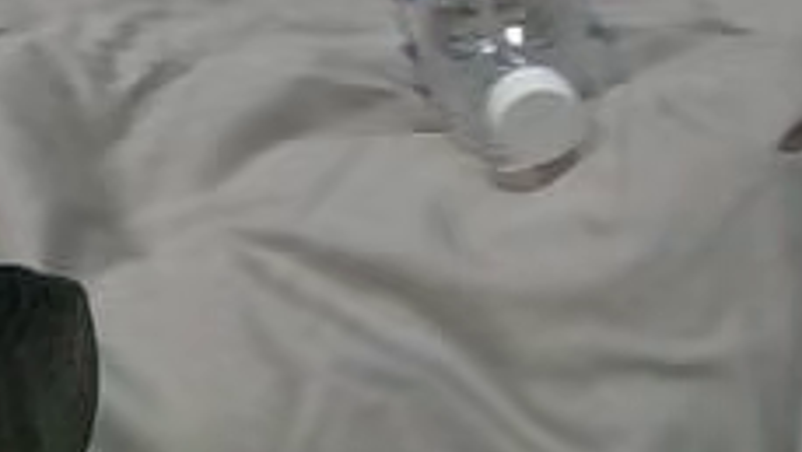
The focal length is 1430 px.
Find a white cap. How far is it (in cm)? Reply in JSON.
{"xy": [537, 124], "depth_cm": 43.9}
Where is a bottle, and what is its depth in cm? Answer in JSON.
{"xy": [506, 47], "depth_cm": 47.2}
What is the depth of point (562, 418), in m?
0.395
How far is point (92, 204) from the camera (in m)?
0.467
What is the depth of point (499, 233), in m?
0.423
